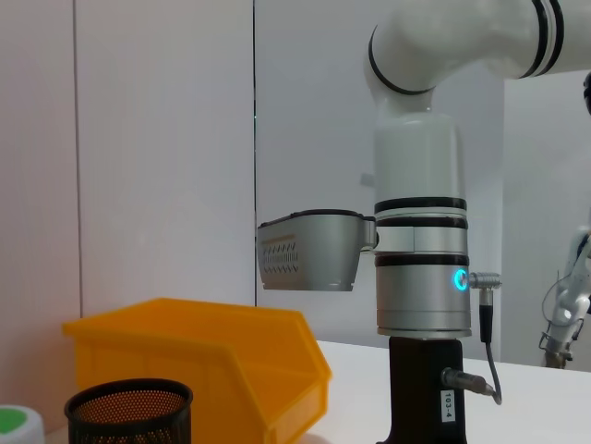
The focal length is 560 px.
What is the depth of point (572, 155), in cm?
233.4
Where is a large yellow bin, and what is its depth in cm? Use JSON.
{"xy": [253, 365], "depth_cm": 58.6}
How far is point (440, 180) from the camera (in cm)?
38.2
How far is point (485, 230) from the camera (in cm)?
86.7
